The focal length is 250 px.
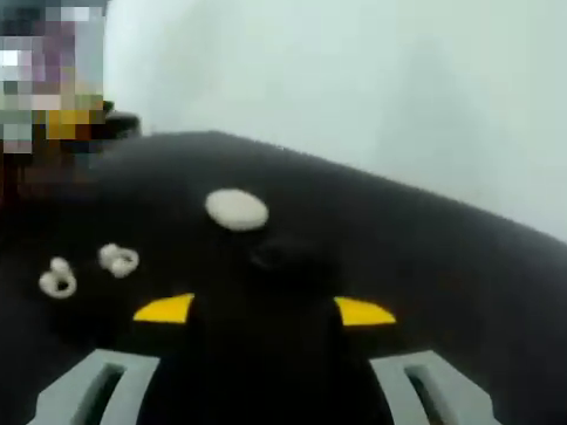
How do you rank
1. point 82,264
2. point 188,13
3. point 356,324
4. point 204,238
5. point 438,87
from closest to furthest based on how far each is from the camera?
point 356,324 → point 82,264 → point 204,238 → point 438,87 → point 188,13

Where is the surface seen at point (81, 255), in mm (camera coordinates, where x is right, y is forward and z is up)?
(-162, 151, -41)

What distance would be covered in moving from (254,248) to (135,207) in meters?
0.14

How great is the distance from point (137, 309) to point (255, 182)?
0.26 m

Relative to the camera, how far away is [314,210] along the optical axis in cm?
29.7

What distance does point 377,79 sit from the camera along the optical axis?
435 mm

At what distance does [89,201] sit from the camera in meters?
0.23

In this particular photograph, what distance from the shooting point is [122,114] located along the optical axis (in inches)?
41.53

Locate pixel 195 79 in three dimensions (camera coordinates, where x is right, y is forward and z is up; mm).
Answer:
(-307, 740, 465)

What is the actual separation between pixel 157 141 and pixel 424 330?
64.1 centimetres

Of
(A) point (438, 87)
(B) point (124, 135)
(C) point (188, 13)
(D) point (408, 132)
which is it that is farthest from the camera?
(B) point (124, 135)

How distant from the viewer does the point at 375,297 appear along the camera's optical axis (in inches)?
6.58

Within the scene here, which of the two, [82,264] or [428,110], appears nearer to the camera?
[82,264]

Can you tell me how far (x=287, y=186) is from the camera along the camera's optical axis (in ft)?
1.17

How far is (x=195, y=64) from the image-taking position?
2.351 ft

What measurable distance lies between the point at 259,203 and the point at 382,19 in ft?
1.56

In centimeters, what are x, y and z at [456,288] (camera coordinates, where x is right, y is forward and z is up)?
(15.4, 17.5, -7.2)

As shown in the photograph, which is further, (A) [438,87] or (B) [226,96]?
(B) [226,96]

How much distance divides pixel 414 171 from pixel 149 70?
1150mm

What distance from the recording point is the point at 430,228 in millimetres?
281

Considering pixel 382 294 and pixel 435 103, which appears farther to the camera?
pixel 435 103

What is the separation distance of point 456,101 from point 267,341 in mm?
491

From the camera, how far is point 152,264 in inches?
6.63
